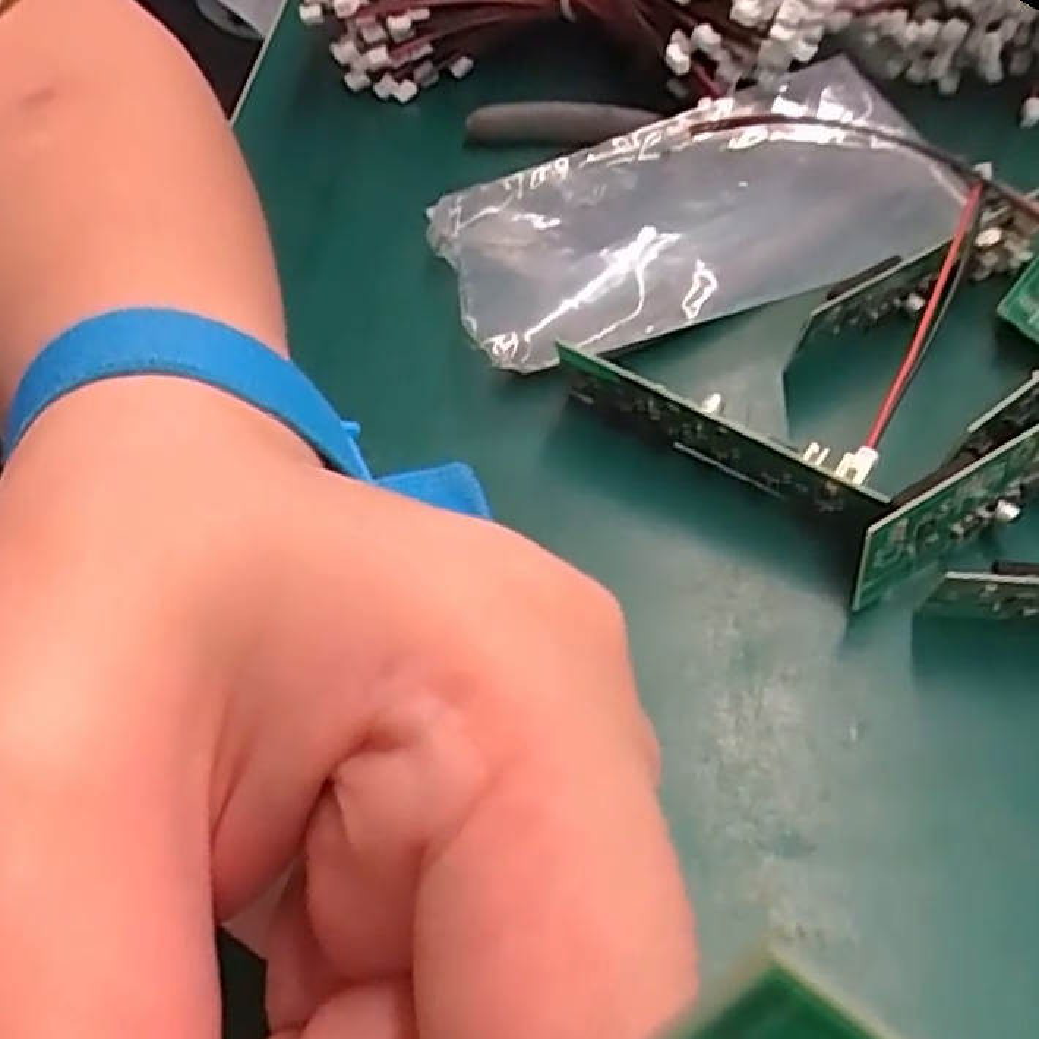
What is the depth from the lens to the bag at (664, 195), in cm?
25.0
